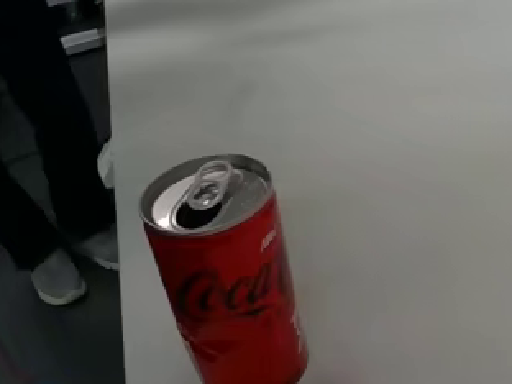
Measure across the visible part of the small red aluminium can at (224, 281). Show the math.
Real size ≈ 4.9 cm
Edge pixels: (167, 296), (288, 266)
Size in the image = sqrt((288 - 167)^2 + (296 - 266)^2) = 125 px
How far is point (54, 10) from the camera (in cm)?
326.2
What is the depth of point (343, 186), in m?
0.418
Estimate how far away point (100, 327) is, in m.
1.509
